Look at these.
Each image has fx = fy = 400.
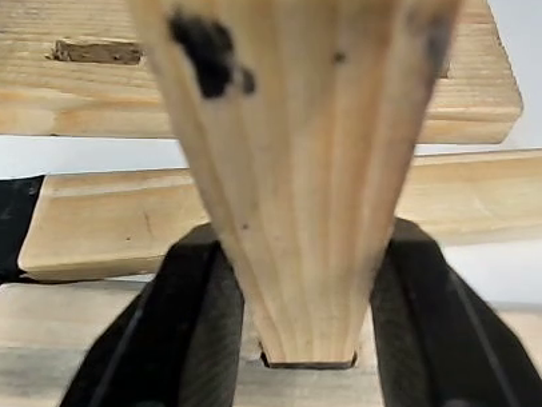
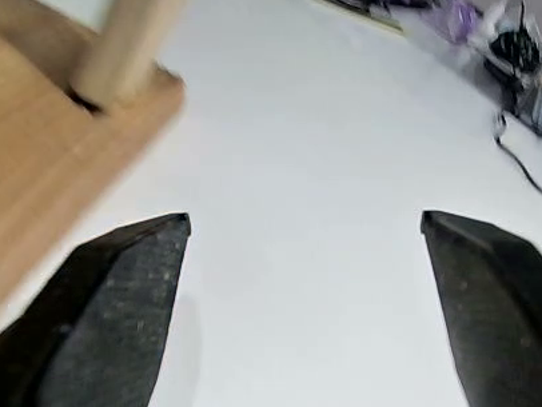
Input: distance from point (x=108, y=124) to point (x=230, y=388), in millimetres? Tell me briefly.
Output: 125mm or so.
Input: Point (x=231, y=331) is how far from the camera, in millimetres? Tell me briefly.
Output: About 153mm from the camera.
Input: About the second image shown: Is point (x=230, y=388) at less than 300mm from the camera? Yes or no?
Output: Yes.
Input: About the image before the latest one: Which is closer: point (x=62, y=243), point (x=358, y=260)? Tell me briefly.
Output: Point (x=358, y=260) is in front.
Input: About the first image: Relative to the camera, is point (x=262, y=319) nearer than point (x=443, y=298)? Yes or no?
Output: No.
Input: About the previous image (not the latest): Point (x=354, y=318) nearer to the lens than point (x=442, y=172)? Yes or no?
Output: Yes.
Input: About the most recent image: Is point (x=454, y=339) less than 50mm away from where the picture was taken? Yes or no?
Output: No.
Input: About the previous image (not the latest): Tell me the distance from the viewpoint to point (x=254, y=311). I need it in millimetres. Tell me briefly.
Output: Approximately 87mm.
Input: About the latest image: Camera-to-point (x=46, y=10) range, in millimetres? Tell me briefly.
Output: Close to 235mm.
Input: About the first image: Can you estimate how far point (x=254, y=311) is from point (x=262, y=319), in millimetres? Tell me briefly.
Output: About 4mm, straight-line.
